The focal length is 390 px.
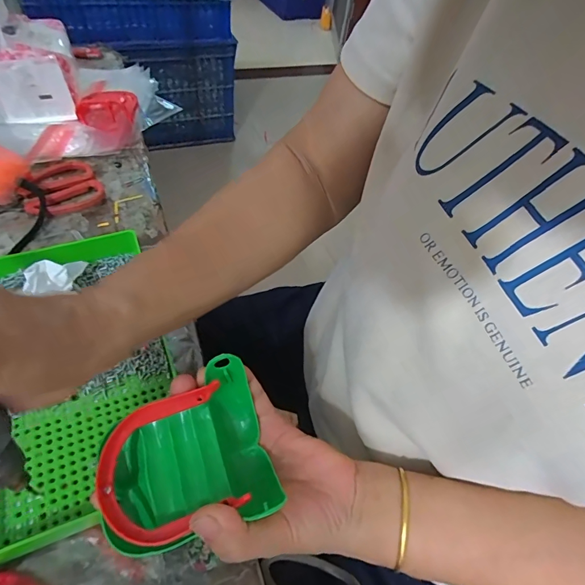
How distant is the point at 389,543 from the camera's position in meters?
0.245

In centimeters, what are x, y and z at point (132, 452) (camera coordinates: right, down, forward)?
(-10.2, 10.3, 24.7)

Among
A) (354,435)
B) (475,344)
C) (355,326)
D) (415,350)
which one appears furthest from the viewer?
(354,435)

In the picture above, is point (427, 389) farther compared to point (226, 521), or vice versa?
point (427, 389)

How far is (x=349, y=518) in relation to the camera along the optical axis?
239 mm

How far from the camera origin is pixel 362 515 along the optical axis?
0.243 metres

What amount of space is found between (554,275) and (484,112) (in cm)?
7.8

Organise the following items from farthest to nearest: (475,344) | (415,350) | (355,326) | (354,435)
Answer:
(354,435) > (355,326) > (415,350) > (475,344)

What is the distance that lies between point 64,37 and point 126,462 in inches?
26.98

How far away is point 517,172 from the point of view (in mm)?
168

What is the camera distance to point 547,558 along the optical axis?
224 mm

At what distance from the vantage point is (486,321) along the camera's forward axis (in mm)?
180

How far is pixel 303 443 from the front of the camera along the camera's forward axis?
0.263m

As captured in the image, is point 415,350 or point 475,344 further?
point 415,350

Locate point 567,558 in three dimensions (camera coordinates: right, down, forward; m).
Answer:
(0.159, 0.153, 0.223)

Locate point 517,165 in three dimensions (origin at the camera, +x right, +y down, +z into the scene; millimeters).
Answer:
(98, -55, 168)

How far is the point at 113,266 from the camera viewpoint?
1.261 ft

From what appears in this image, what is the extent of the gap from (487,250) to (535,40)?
0.282ft

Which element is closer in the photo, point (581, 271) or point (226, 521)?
point (581, 271)

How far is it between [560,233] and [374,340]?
0.129 metres

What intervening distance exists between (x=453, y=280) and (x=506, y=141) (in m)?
0.066

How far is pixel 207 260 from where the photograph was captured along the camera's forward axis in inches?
9.71

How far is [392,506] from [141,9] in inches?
73.50
